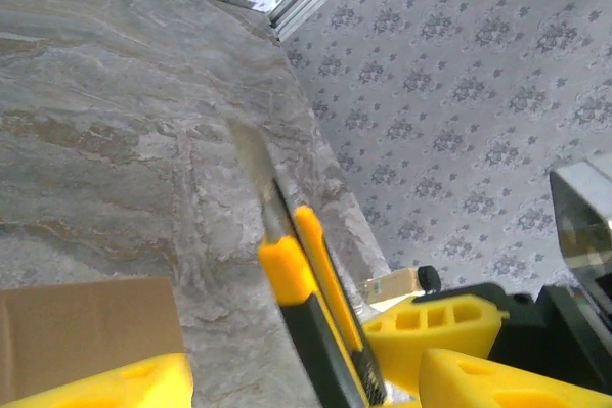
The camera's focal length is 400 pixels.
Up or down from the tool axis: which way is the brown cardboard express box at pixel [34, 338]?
down

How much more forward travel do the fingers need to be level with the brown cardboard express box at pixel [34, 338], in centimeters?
4.9

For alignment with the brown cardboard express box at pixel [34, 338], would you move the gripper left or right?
left

